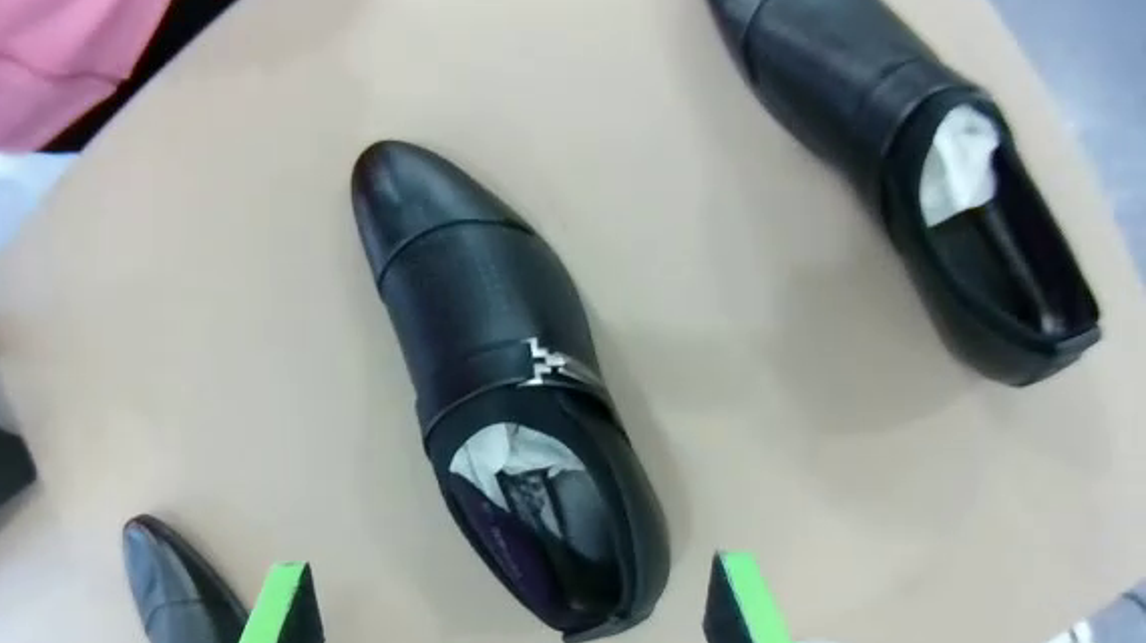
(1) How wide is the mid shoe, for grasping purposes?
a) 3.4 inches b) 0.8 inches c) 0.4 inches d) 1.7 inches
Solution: a
